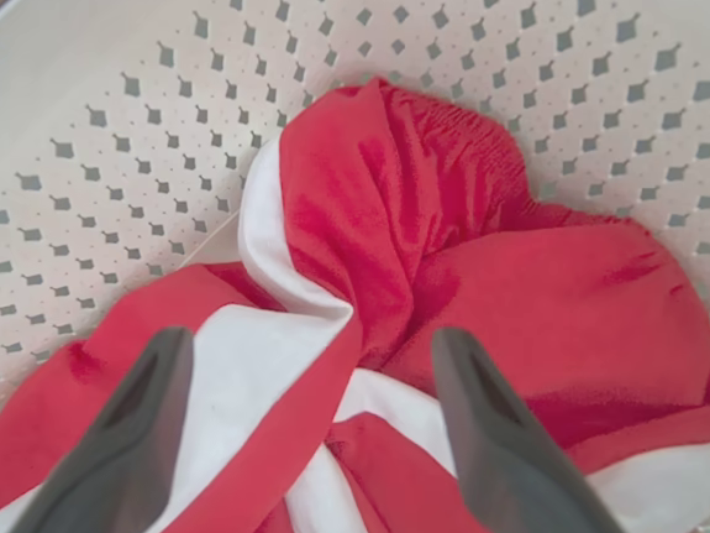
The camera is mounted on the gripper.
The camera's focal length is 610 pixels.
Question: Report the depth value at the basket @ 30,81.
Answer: 144 mm.

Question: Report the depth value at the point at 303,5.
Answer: 182 mm.

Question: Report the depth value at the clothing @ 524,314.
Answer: 177 mm.

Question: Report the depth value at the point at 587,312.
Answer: 176 mm.

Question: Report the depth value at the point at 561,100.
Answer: 178 mm.

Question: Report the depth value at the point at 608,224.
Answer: 188 mm.

